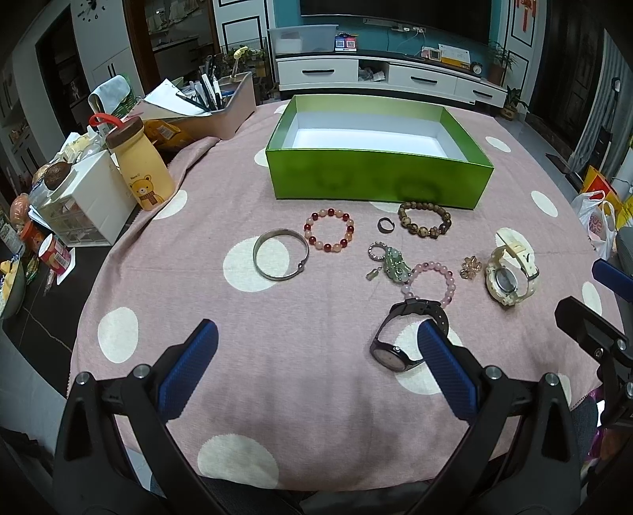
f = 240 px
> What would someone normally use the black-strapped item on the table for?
It is a watch, worn on the wrist to tell the time.
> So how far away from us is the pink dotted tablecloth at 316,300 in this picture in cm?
22.2
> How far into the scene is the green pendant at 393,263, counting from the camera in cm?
22.8
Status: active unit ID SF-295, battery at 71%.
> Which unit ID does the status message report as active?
SF-295
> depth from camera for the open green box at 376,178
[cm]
26.5
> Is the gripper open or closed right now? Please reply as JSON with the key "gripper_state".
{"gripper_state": "open"}
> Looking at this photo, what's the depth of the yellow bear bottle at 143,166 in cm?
26.5
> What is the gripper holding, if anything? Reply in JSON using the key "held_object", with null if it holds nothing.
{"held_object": null}
